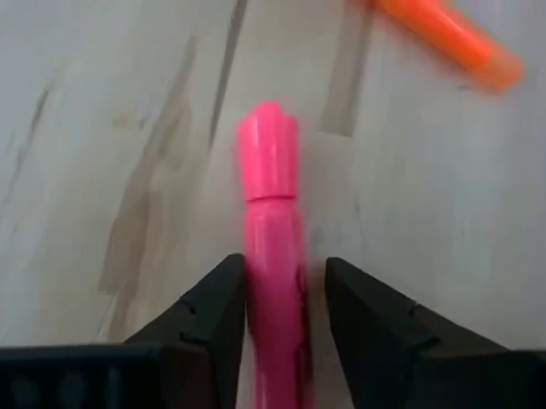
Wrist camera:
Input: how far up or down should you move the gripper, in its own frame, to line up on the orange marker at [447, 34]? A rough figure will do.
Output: up by 7 cm
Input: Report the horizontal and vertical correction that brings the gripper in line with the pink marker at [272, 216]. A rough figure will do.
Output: left by 1 cm, up by 2 cm
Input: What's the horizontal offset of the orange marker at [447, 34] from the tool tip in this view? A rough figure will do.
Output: right by 5 cm
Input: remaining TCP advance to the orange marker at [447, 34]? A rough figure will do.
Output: 3 cm
